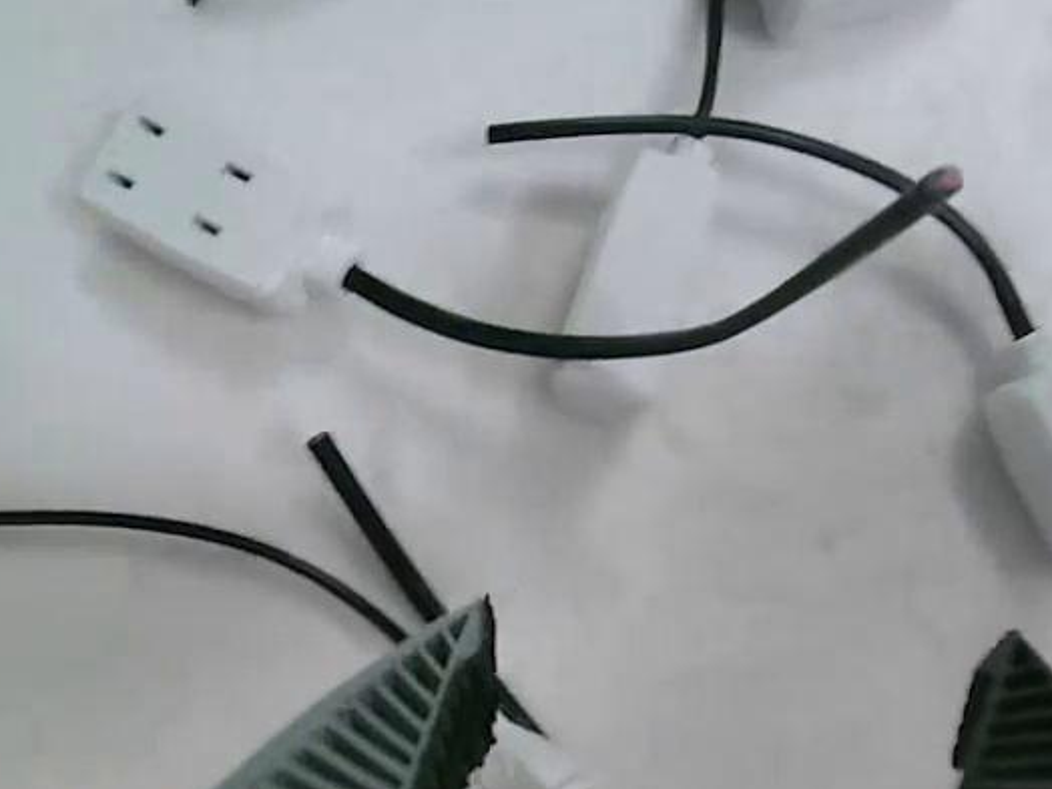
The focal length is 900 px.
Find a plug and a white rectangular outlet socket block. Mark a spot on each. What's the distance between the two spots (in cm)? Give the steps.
Plug: pixel (181, 187), depth ≈ 18.4 cm
White rectangular outlet socket block: pixel (651, 243), depth ≈ 17.8 cm
Offset across the image ≈ 9.5 cm
Depth offset = 18.4 − 17.8 = 0.6 cm
Straight-line distance = √(offset across the image² + depth offset²) = √(9.5² + 0.6²) = 9.5 cm
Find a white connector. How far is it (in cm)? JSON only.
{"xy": [535, 785], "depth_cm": 19.0}
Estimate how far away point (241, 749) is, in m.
0.205
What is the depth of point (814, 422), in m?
0.207
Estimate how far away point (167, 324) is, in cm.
20.9
